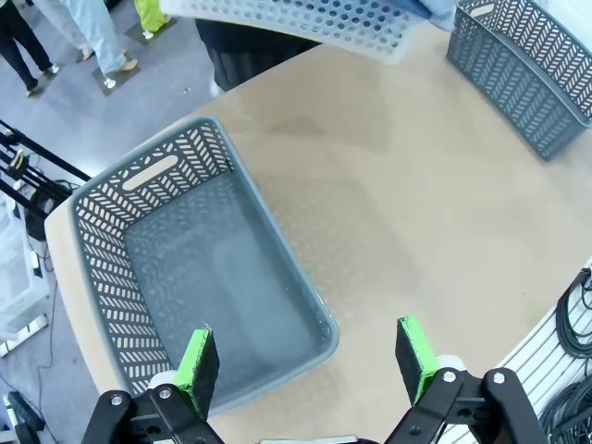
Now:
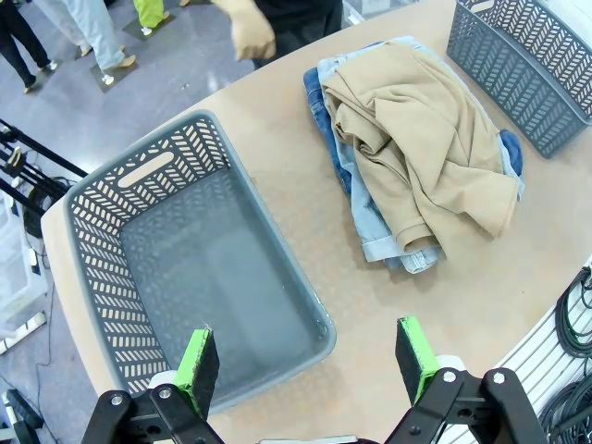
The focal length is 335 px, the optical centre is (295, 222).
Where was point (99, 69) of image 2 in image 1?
[101, 73]
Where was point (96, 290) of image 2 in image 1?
[101, 292]
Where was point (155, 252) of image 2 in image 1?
[159, 254]
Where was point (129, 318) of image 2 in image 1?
[134, 320]
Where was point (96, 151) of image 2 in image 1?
[98, 154]
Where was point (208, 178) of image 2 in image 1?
[211, 182]
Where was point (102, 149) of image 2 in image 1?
[103, 152]
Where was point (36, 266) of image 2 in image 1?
[38, 269]
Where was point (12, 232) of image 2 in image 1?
[14, 235]
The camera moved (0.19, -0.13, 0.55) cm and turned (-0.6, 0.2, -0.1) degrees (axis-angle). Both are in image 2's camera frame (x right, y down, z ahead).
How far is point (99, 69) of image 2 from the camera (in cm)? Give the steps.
Match in image 1: (101, 73)
Lens distortion: too large to triangulate
Depth by eye ~ 186.0 cm
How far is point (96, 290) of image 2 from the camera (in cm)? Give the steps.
Match in image 1: (101, 292)
Lens distortion: too large to triangulate
Depth by eye ~ 32.9 cm
